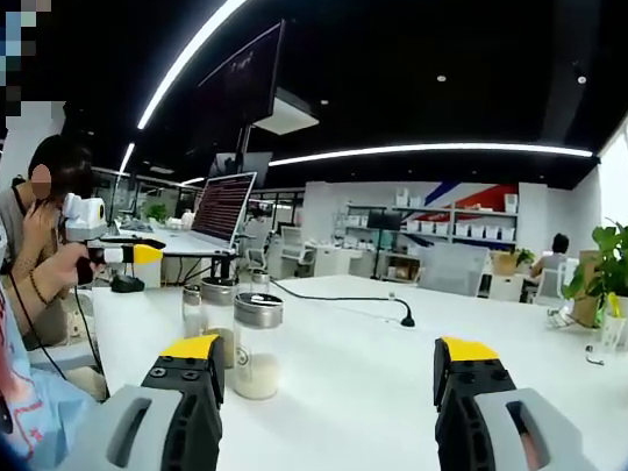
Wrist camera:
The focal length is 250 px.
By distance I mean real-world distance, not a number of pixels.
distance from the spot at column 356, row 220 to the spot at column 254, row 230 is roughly 316.6 cm
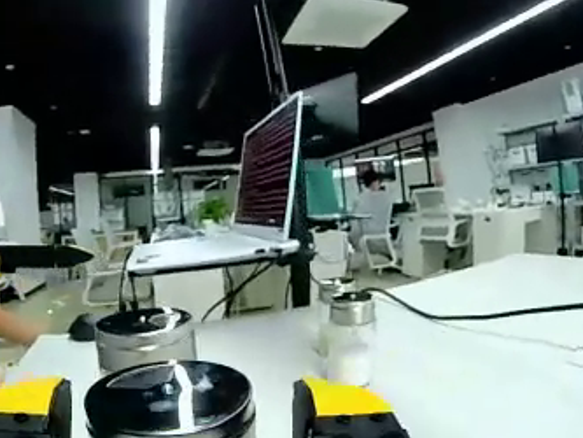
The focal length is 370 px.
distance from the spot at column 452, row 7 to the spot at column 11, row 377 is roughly 407.4 cm
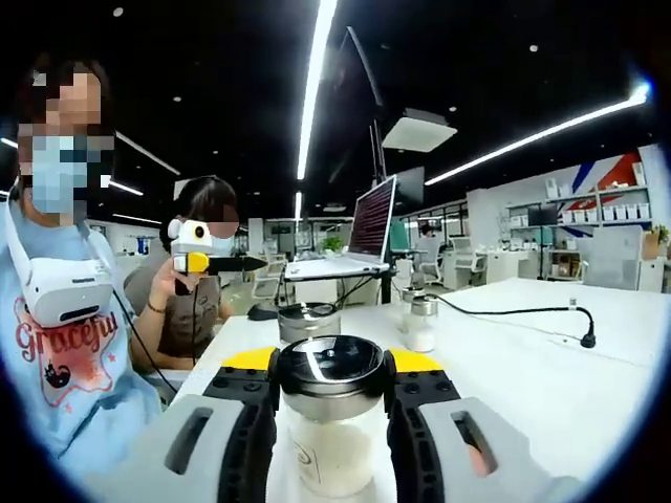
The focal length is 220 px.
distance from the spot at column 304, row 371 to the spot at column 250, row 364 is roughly 2.4 cm
